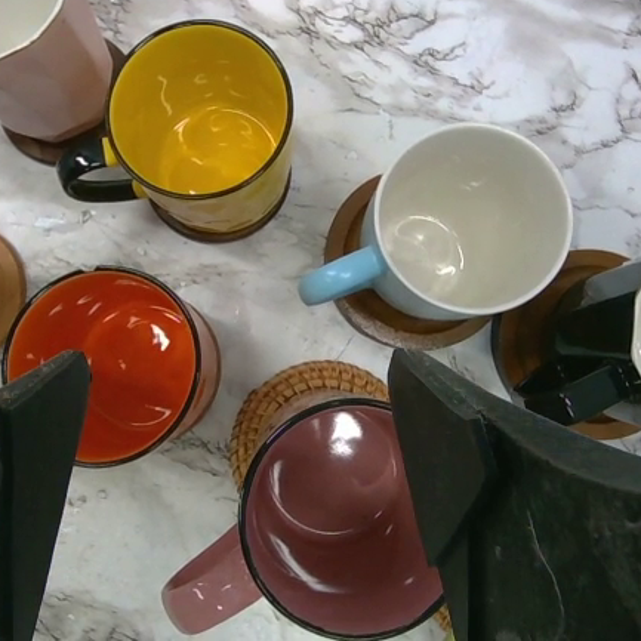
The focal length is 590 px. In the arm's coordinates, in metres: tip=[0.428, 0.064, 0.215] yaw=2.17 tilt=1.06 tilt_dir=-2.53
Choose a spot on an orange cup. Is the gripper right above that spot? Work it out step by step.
Orange cup: pixel (107, 360)
Going straight down, the gripper lands at: (256, 378)
Offset right in the picture ≈ -0.084 m
Offset up in the picture ≈ 0.010 m
Picture right, in the arm's axes = (cos(yaw), sin(yaw)) = (cos(2.17), sin(2.17)) = (-0.564, 0.826)
Picture up, in the arm's axes = (-sin(yaw), cos(yaw)) = (-0.826, -0.564)
Move = offset right * picture right + offset up * picture up = -0.084 * (-0.564, 0.826) + 0.010 * (-0.826, -0.564) = (0.039, -0.075) m
Goal = tip + move = (0.428, 0.064) + (0.039, -0.075) = (0.467, -0.011) m
Distance to move = sqrt(0.039^2 + (-0.075)^2) = 0.085 m
Lined up (within 0.02 m)? 0.085 >= 0.02, so no
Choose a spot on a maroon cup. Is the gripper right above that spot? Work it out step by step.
Maroon cup: pixel (336, 524)
Going straight down, the gripper lands at: (256, 378)
Offset right in the picture ≈ 0.044 m
Offset up in the picture ≈ -0.080 m
Picture right, in the arm's axes = (cos(yaw), sin(yaw)) = (cos(2.17), sin(2.17)) = (-0.564, 0.826)
Picture up, in the arm's axes = (-sin(yaw), cos(yaw)) = (-0.826, -0.564)
Move = offset right * picture right + offset up * picture up = 0.044 * (-0.564, 0.826) + (-0.080) * (-0.826, -0.564) = (0.041, 0.081) m
Goal = tip + move = (0.428, 0.064) + (0.041, 0.081) = (0.469, 0.145) m
Distance to move = sqrt(0.041^2 + 0.081^2) = 0.091 m
Lined up (within 0.02 m)? 0.091 >= 0.02, so no
